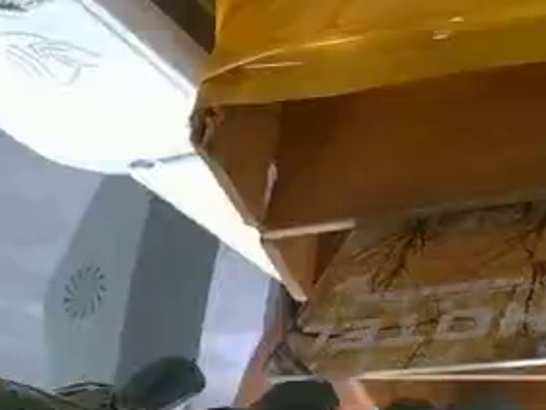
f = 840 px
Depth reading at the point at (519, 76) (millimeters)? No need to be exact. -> Approximately 177 mm
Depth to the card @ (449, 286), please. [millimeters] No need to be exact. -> Approximately 148 mm
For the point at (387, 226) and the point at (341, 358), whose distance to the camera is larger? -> The point at (387, 226)
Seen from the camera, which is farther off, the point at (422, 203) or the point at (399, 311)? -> The point at (422, 203)
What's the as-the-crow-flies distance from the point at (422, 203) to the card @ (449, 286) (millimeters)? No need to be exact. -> Approximately 30 mm
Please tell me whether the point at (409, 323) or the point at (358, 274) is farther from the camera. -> The point at (358, 274)
